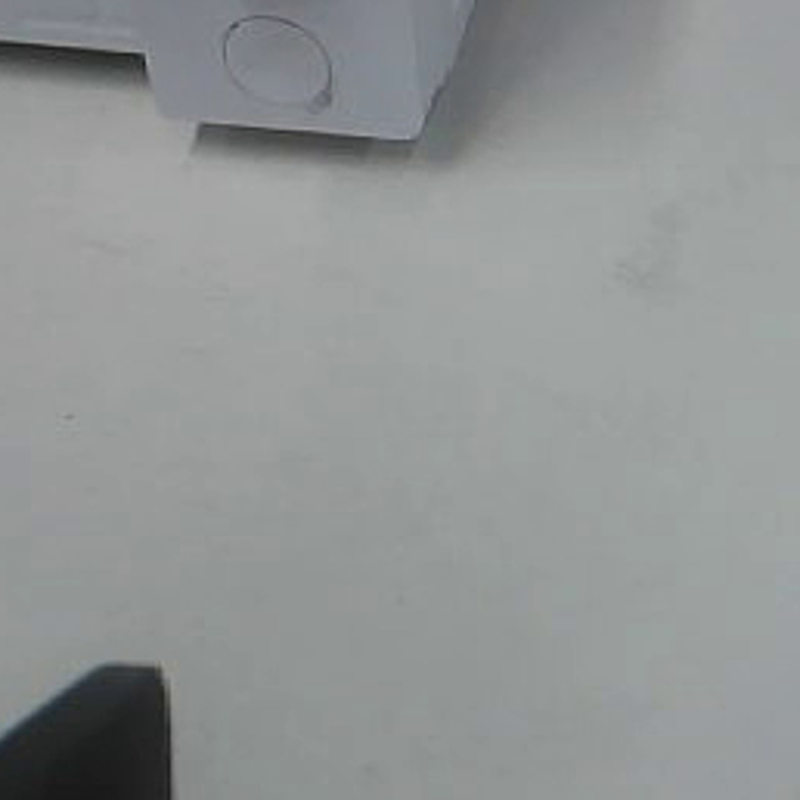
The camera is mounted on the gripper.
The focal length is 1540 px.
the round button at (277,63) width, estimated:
0.03 metres.
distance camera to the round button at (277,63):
0.51 metres.
